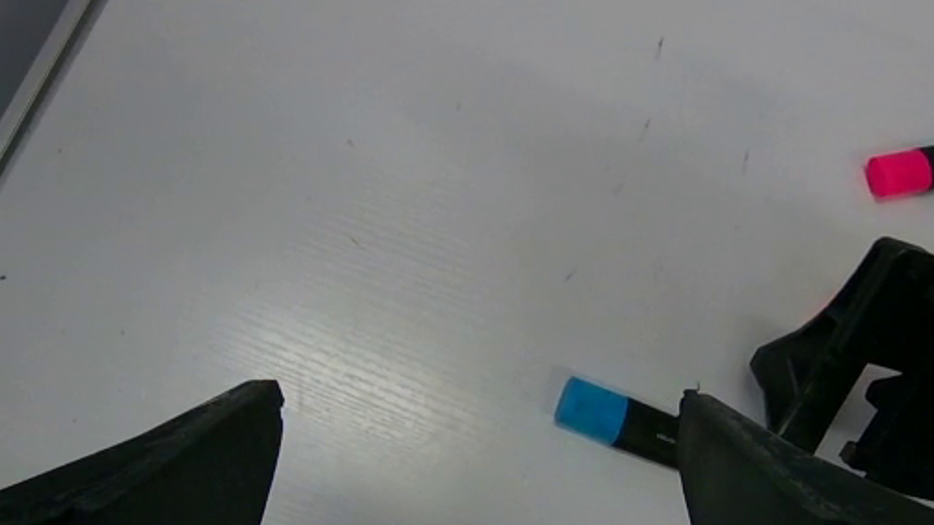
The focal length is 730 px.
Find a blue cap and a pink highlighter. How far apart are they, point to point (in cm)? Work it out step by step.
Blue cap: at (592, 412), depth: about 37.5 cm
Pink highlighter: at (920, 170), depth: about 43.6 cm
Offset across the image: about 24.7 cm
Depth offset = 43.6 - 37.5 = 6.1 cm
Total distance = sqrt(offset across the image^2 + depth offset^2) = sqrt(24.7^2 + 6.1^2) = 25.4 cm
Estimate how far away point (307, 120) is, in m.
0.395
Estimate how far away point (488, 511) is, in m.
0.371
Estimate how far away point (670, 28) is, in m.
0.444
